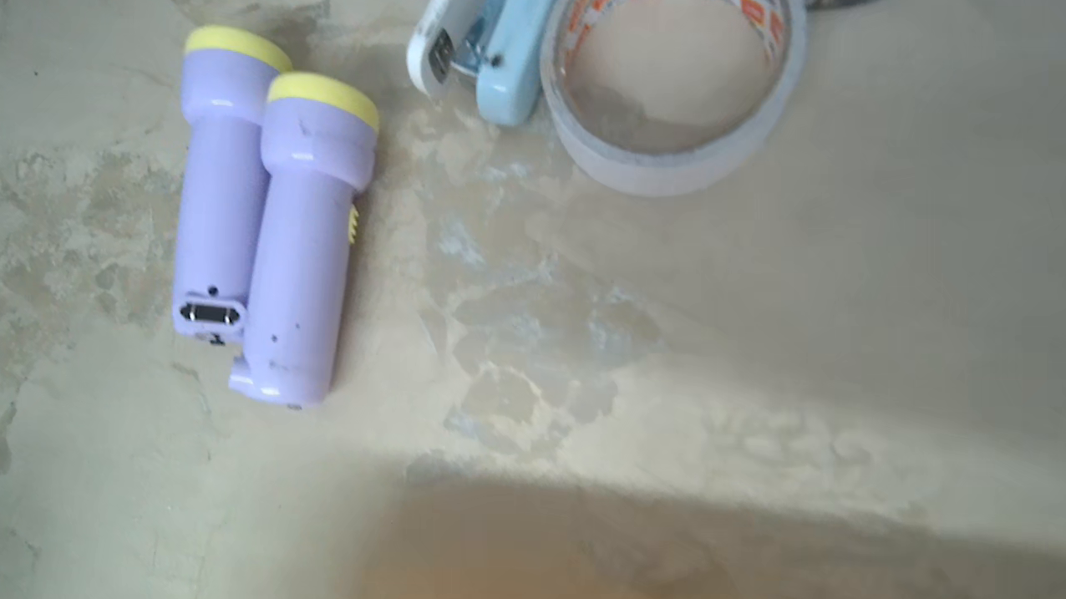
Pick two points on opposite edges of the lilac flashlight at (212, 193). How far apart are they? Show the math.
Physical span ≈ 11.9 cm
Opposite edges: (188, 334), (242, 30)
Span in pixels = √((242 - 188)² + (334 - 30)²) = 309 px
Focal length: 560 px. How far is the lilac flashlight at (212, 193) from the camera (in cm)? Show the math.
Distance = focal length × physical span / span in pixels = 560 × 11.9 / 309 = 21.6 cm
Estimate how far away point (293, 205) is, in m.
0.225
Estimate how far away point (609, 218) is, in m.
0.226
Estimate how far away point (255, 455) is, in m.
0.258
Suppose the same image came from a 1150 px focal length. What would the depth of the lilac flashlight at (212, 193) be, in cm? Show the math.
Distance = focal length × physical span / span in pixels = 1150 × 11.9 / 309 = 44.3 cm
